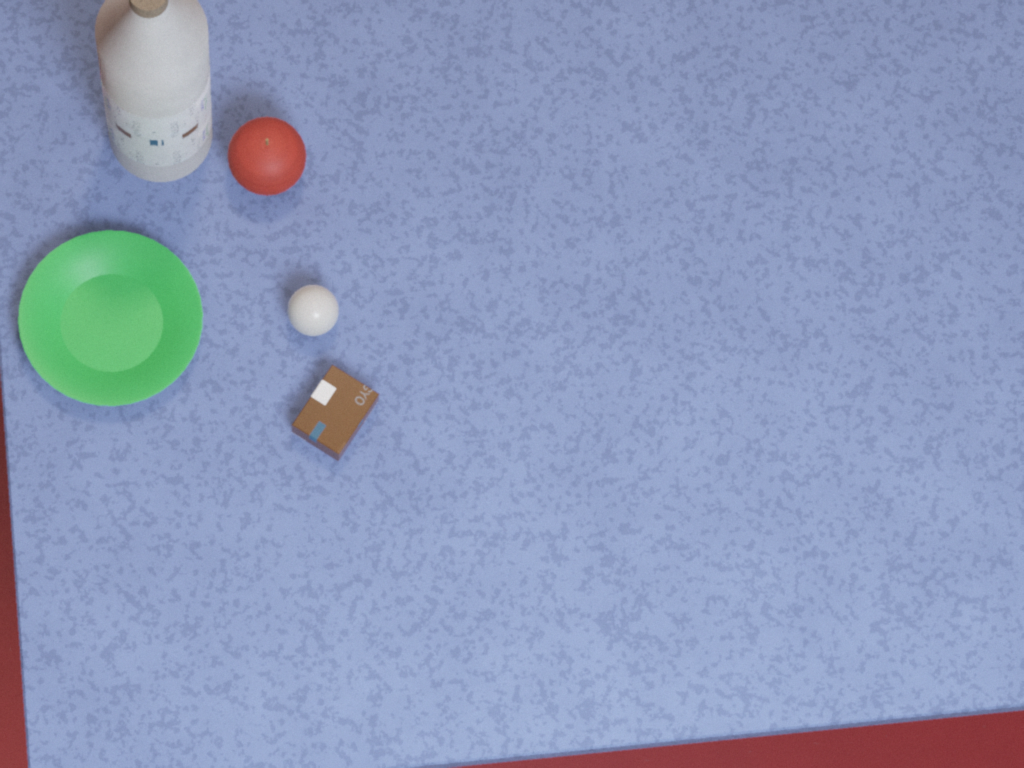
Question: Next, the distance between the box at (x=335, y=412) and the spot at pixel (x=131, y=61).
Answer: about 0.35 meters

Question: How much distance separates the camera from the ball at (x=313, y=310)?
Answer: about 2.48 meters

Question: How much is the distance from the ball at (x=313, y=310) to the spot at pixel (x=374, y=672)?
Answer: about 0.30 meters

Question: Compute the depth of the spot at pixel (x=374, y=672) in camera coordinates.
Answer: about 2.45 meters

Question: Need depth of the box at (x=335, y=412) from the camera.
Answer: about 2.48 meters

